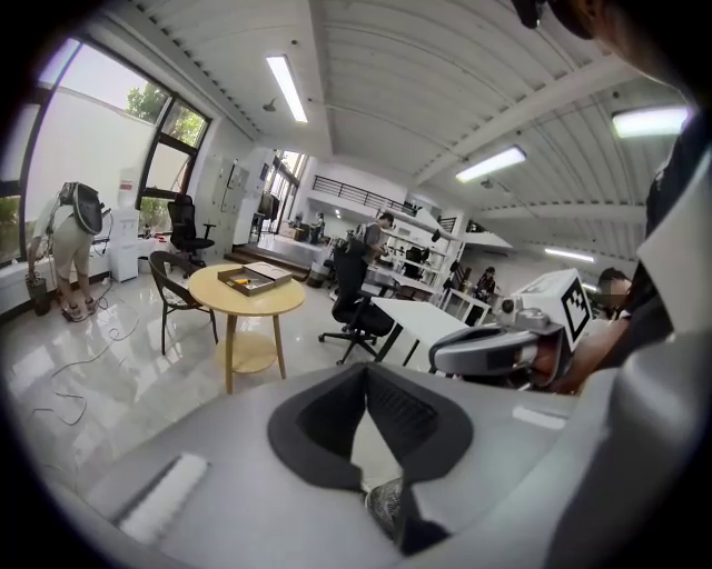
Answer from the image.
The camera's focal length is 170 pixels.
estimated depth of the box at x=253, y=277	0.83 metres.
pixel x=254, y=209 distance to camera	3.61 metres.
Euclidean distance pixel x=254, y=209 to the box at x=253, y=277	3.89 metres.
pixel x=503, y=363 vs pixel x=227, y=152 farther	Pixel x=227, y=152.
camera range to pixel x=471, y=173	1.85 metres.
